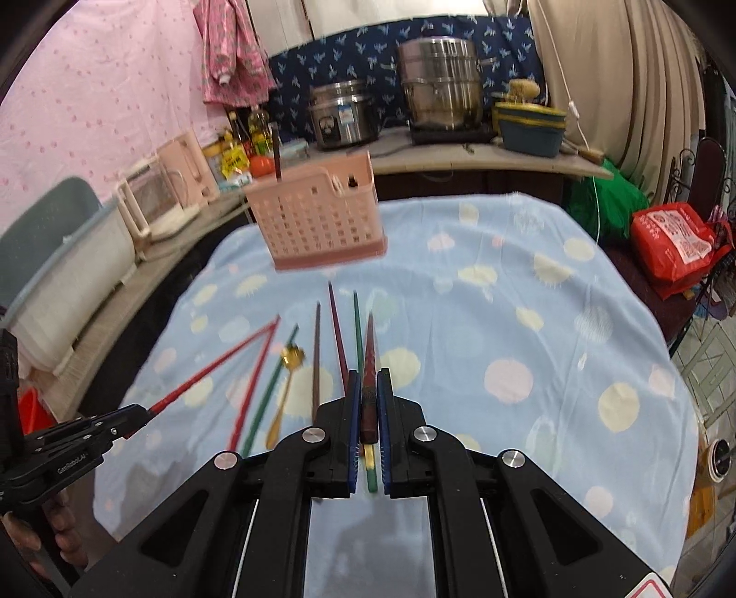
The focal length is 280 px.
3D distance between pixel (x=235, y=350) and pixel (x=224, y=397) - 69 mm.
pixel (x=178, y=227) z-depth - 585 mm.
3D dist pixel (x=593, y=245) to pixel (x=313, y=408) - 430 mm.
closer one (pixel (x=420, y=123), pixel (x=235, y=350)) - Pixel (x=235, y=350).
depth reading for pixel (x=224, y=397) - 284 mm.
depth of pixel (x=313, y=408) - 253 mm.
